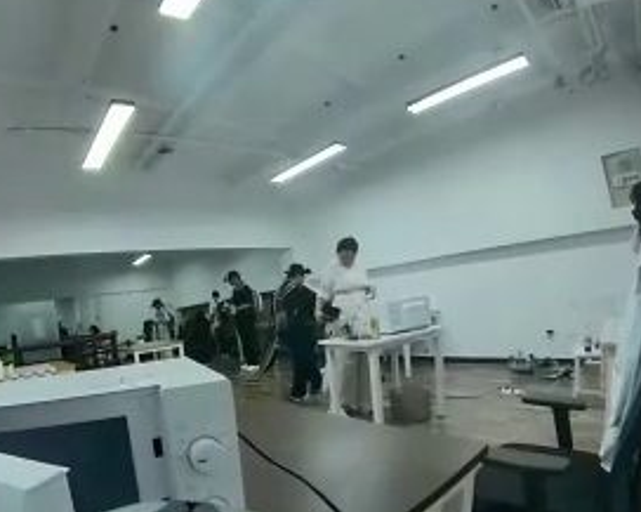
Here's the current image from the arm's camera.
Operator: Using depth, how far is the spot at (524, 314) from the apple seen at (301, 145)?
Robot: I can't answer that: there isn't an apple in the photo.
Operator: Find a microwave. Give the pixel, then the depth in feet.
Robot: (126, 425), 1.1 ft
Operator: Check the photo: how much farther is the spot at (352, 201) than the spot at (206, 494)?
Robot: 18.8 ft
